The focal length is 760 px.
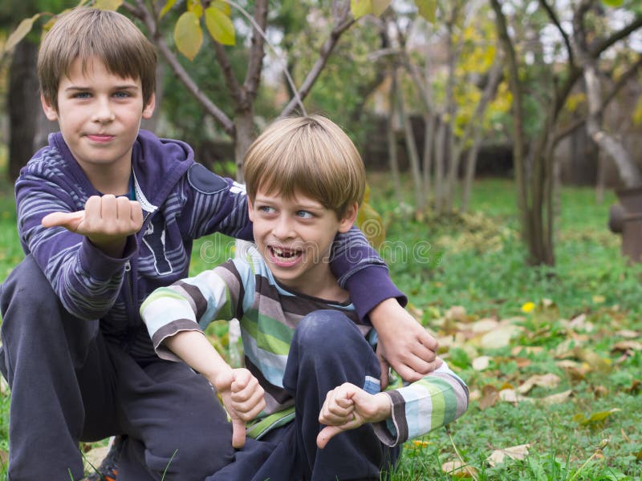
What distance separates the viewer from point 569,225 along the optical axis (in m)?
8.09

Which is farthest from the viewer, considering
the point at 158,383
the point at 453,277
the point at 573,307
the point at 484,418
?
the point at 453,277

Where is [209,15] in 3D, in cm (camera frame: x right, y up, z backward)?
(-31, 62, -212)

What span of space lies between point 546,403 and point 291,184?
1.23 metres

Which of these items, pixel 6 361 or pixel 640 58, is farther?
pixel 640 58

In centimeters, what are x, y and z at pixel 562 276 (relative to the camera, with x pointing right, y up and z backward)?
(139, -21, -438)

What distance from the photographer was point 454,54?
21.5 ft

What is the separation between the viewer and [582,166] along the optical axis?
14.1 meters

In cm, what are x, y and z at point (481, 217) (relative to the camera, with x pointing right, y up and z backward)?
(153, 22, -726)

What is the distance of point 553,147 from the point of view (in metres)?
4.35

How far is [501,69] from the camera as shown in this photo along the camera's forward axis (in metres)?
6.63

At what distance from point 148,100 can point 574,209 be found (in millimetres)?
8682

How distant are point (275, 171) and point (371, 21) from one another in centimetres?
511

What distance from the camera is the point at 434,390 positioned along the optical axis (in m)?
1.53

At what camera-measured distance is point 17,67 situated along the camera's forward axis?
11367 mm

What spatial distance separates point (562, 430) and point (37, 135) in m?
6.04

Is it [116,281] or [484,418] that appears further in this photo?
[484,418]

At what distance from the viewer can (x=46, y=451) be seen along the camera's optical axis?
5.20ft

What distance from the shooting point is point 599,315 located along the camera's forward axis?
3.49 metres

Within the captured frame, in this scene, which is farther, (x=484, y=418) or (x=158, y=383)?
(x=484, y=418)

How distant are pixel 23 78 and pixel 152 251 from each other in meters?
10.8

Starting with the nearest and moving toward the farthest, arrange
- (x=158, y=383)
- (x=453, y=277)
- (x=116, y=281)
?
(x=116, y=281)
(x=158, y=383)
(x=453, y=277)

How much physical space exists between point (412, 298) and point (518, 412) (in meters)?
1.76
